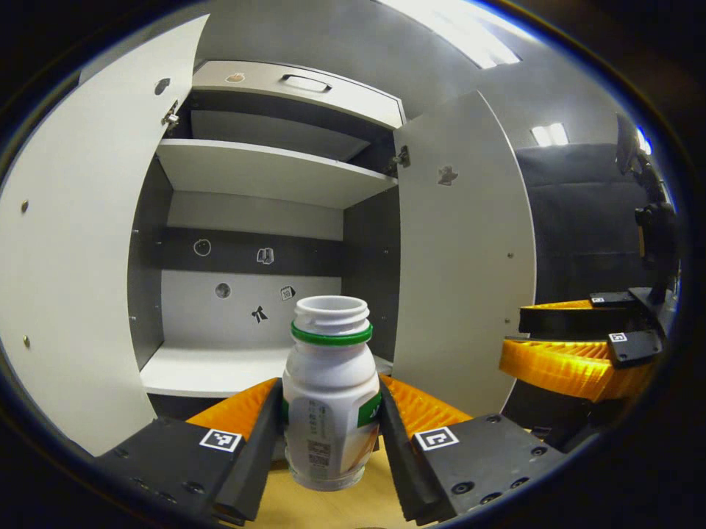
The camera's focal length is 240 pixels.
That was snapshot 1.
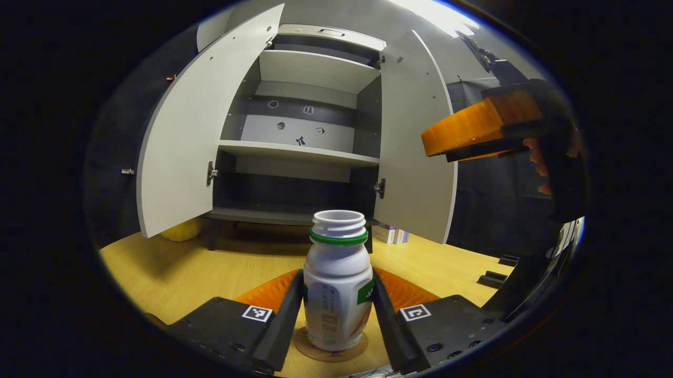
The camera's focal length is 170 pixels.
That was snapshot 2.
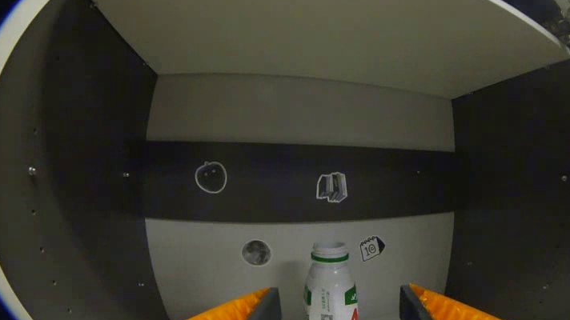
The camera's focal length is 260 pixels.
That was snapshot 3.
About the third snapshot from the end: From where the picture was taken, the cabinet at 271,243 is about 580 millimetres away.
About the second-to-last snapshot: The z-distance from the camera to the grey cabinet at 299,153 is 429 millimetres.
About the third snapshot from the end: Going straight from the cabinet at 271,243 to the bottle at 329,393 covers 546 millimetres.
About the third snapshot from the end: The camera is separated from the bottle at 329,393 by 88 millimetres.
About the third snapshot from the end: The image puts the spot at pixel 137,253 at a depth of 261 millimetres.
